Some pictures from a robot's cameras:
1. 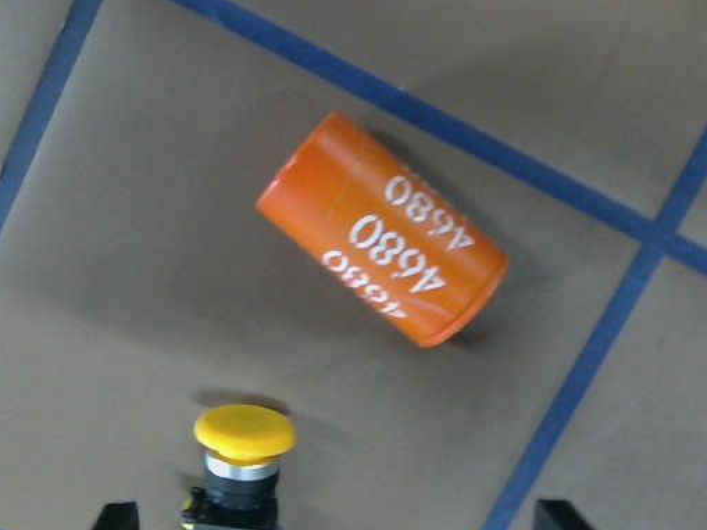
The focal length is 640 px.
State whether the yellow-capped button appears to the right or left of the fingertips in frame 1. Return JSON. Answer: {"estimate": "left"}
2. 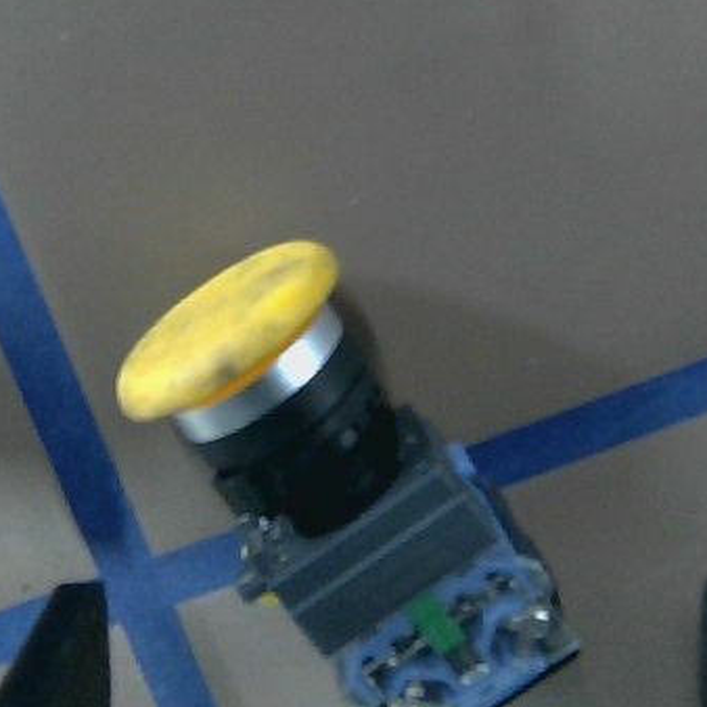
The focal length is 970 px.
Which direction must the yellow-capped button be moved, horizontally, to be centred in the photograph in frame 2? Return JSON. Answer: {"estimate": "right"}
